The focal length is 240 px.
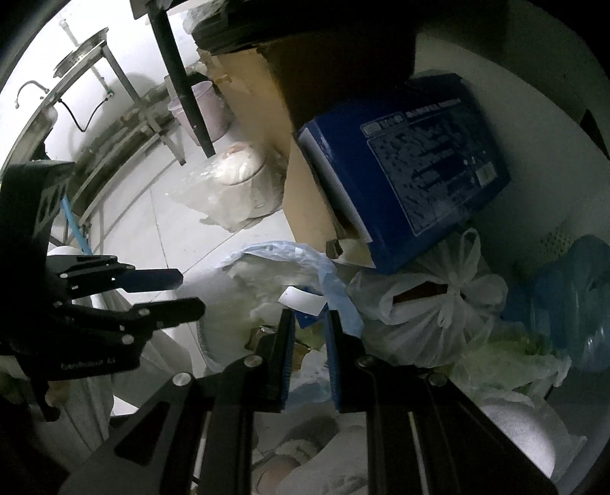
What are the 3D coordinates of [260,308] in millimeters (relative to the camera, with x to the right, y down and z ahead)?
(-93, 106, 438)

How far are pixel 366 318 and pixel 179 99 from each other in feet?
2.26

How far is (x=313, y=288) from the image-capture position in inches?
17.62

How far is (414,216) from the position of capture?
8.71 inches

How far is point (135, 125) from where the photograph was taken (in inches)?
39.56

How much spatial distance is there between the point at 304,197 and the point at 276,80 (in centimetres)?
22.7

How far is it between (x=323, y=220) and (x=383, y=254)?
76 millimetres

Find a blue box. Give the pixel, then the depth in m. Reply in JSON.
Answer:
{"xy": [412, 168], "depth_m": 0.215}

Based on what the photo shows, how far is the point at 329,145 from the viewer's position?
0.679ft

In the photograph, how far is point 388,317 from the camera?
0.956ft

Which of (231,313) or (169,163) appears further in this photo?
(169,163)

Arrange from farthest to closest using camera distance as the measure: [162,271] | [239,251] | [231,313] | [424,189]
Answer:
[231,313] > [239,251] > [424,189] > [162,271]

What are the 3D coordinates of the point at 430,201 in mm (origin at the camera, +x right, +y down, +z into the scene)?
(130, -57, 222)

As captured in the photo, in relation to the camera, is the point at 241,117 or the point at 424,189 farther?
the point at 241,117

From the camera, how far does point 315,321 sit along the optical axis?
1.424 ft

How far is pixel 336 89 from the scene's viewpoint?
38.1 centimetres

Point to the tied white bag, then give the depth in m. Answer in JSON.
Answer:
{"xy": [431, 305], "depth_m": 0.272}

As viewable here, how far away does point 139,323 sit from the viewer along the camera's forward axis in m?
0.10

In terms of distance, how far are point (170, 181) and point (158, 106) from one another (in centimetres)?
72.1
